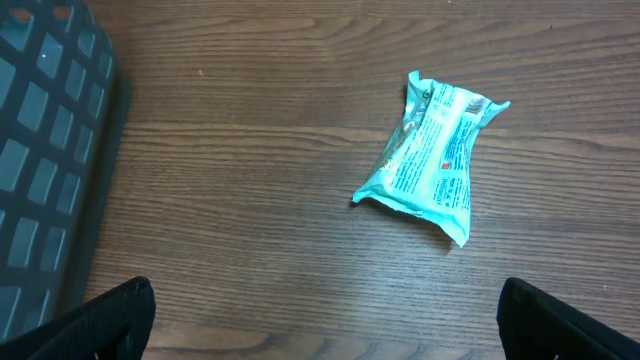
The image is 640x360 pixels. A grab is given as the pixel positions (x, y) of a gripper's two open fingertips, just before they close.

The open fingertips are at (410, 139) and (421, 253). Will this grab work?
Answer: No

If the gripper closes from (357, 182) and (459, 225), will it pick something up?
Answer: No

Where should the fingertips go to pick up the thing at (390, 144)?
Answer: [[380, 133], [478, 170]]

